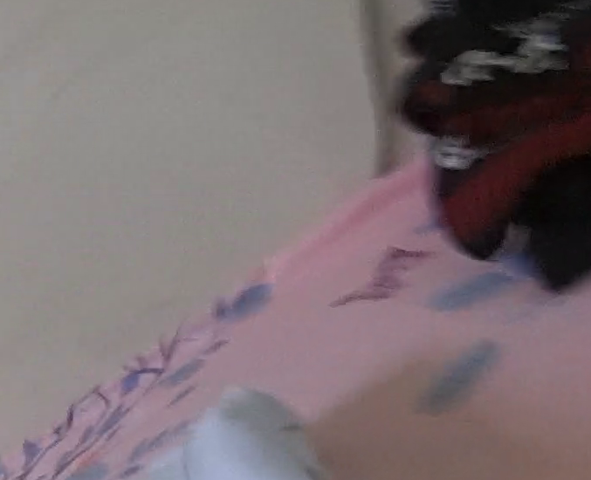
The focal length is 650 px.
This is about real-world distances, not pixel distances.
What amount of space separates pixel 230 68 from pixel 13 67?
0.174 m

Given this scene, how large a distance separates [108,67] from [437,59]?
10.30 inches

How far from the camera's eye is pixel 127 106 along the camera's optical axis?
482mm

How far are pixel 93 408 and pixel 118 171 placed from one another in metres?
0.221

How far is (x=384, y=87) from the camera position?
1.519ft

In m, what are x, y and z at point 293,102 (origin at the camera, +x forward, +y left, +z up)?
(0.473, 0.001, 0.102)

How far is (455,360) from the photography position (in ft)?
0.822

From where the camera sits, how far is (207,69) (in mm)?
468

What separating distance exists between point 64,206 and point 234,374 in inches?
8.63

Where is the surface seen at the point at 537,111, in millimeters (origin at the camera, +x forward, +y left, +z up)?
(251, -98, 55)

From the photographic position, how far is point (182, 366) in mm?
504

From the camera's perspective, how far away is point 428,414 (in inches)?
9.11

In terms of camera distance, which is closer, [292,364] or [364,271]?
[292,364]

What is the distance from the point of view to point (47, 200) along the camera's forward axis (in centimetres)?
51.3

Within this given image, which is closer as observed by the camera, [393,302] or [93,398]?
[393,302]

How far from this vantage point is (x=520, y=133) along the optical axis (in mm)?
253

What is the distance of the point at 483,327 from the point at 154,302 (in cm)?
34.5

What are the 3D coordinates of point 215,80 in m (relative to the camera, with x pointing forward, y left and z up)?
(0.471, 0.058, 0.119)

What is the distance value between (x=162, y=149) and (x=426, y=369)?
30.5cm

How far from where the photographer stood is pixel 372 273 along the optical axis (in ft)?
1.325

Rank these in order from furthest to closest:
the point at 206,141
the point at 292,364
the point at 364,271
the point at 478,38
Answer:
the point at 206,141 → the point at 364,271 → the point at 292,364 → the point at 478,38

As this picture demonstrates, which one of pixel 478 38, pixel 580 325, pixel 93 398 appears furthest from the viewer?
pixel 93 398

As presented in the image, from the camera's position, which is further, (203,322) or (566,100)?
(203,322)
